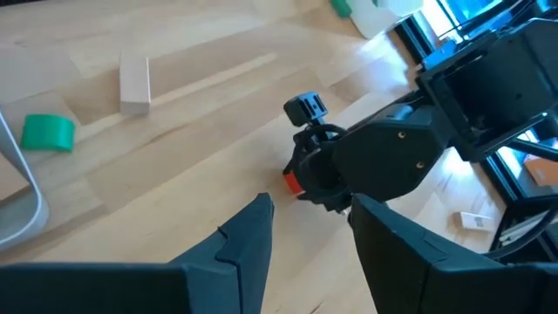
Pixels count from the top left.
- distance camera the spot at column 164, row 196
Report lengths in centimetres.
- 31.2 centimetres
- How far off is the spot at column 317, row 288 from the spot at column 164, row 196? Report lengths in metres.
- 0.230 metres
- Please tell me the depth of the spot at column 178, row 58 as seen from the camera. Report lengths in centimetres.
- 36.9 centimetres
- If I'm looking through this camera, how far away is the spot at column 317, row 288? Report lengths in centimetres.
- 37.6 centimetres
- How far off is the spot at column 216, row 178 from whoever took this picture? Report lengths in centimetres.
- 34.9 centimetres
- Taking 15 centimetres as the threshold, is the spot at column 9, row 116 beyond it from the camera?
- Yep
